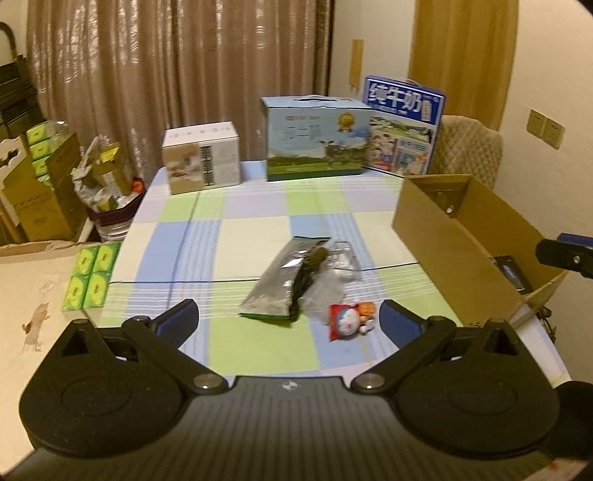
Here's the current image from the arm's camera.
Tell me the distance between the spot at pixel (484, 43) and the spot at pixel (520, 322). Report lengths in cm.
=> 90.4 cm
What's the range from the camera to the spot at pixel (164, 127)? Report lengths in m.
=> 1.387 m
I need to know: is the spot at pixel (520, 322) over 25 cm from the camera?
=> yes
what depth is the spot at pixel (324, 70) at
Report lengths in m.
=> 1.325 m
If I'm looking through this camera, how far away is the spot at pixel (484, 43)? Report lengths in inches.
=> 23.8 in
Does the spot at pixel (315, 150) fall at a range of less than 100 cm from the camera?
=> yes
